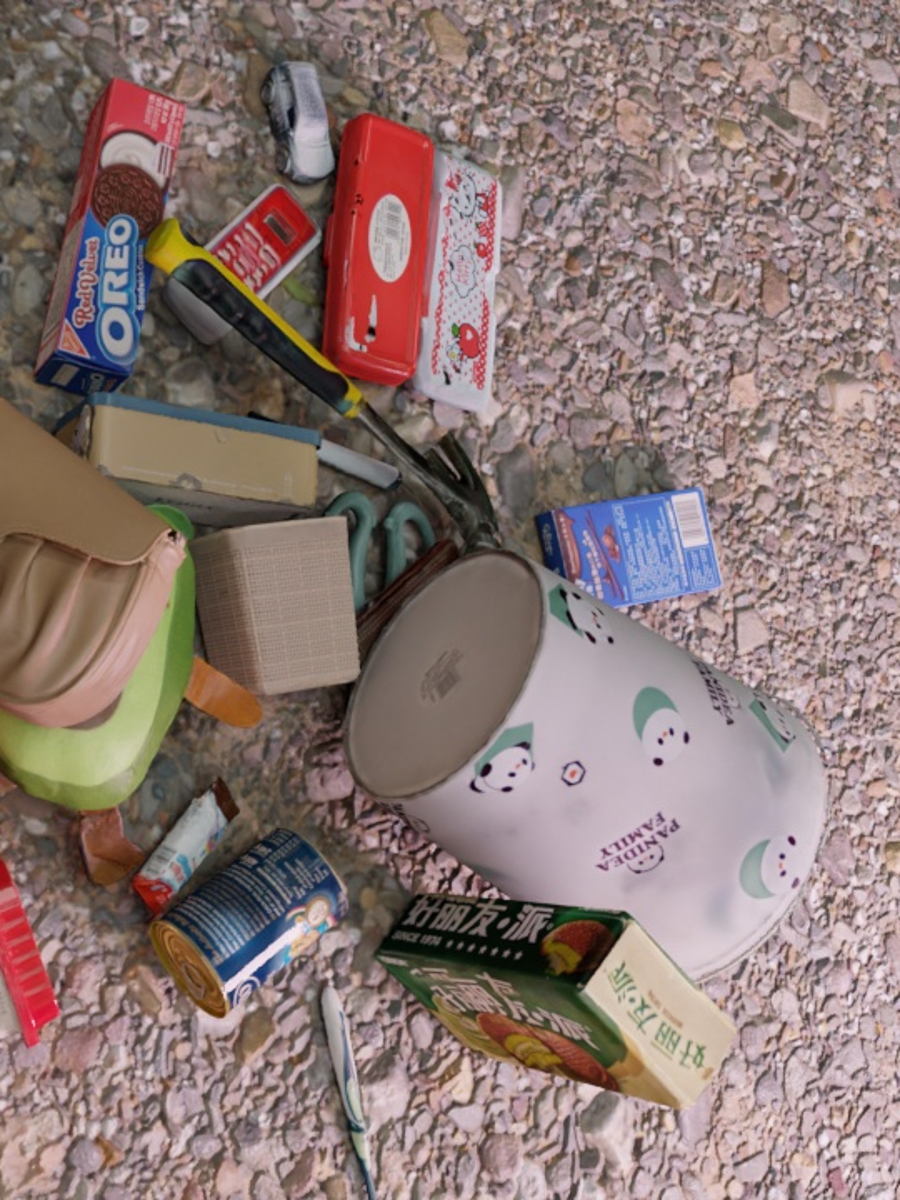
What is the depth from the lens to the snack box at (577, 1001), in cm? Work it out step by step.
Edge pixels: (382, 940), (735, 1038)
Physical size parallel to the image plane ≈ 23.9 cm
Size in the image = √((735 - 382)² + (1038 - 940)²) = 366 px
Focal length ≈ 1530 px
Depth = focal length · physical size / size in the image = 1530 · 23.9 / 366 = 99.9 cm
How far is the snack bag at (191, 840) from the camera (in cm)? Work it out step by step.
Edge pixels: (230, 791), (142, 901)
Physical size parallel to the image plane ≈ 9.2 cm
Size in the image = √((230 - 142)² + (901 - 791)²) = 141 px
Depth = focal length · physical size / size in the image = 1530 · 9.2 / 141 = 99.8 cm
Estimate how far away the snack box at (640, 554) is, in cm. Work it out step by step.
Edge pixels: (544, 561), (712, 532)
Physical size parallel to the image plane ≈ 13.6 cm
Size in the image = √((712 - 544)² + (561 - 532)²) = 170 px
Depth = focal length · physical size / size in the image = 1530 · 13.6 / 170 = 122.4 cm
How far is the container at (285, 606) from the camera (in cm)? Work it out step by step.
Edge pixels: (266, 523), (284, 694)
Physical size parallel to the image plane ≈ 11.6 cm
Size in the image = √((284 - 266)² + (694 - 523)²) = 172 px
Depth = focal length · physical size / size in the image = 1530 · 11.6 / 172 = 103.2 cm
